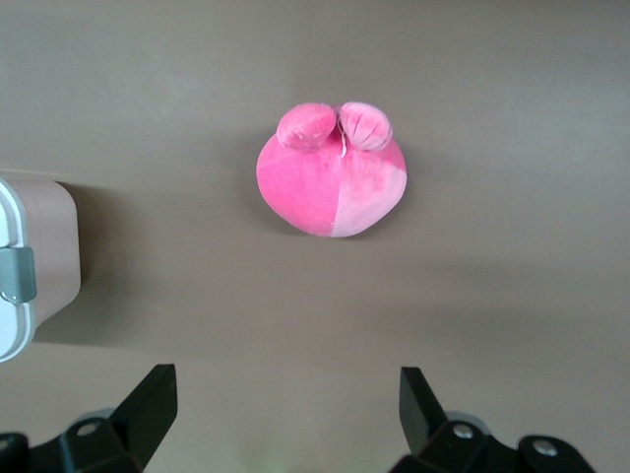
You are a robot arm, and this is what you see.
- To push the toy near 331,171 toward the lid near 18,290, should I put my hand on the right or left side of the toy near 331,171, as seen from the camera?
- Right
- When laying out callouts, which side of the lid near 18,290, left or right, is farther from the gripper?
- Left
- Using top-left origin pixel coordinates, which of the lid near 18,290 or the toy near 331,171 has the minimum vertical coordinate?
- The toy
